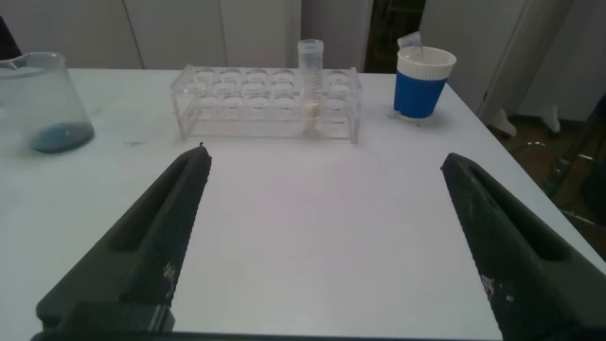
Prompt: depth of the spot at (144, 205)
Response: Approx. 8.8 centimetres.

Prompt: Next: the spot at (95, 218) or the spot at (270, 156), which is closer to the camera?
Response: The spot at (95, 218).

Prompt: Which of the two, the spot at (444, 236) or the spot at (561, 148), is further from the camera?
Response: The spot at (561, 148).

